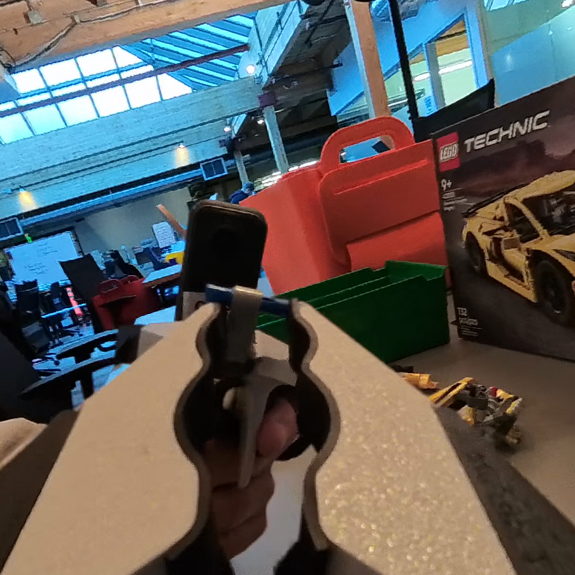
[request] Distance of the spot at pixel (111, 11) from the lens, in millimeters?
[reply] 4942
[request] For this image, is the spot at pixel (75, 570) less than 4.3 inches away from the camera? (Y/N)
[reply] Y
